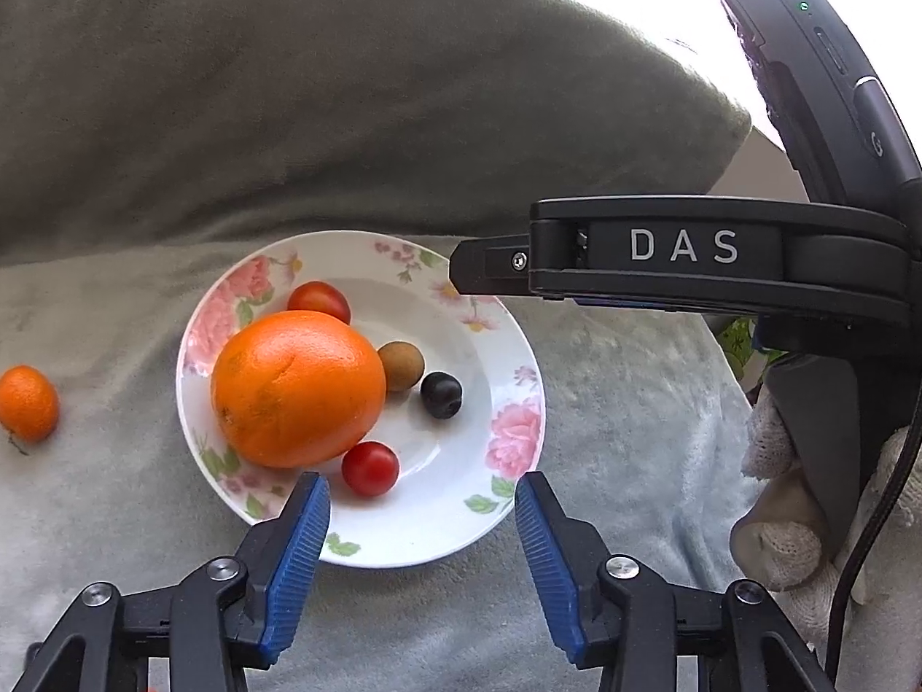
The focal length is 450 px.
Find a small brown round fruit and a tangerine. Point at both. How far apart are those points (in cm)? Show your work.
Small brown round fruit: pixel (401, 357), depth ~ 22.2 cm
Tangerine: pixel (299, 383), depth ~ 15.4 cm
Offset in the image plane ~ 3.4 cm
Depth offset = 22.2 - 15.4 = 6.8 cm
Distance = sqrt(offset in the image plane**2 + depth offset**2) = sqrt(3.4**2 + 6.8**2) = 7.6 cm
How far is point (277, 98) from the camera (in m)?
0.21
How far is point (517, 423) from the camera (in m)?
0.22
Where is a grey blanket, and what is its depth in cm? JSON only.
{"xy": [166, 97], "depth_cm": 18.5}
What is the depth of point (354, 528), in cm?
17.6
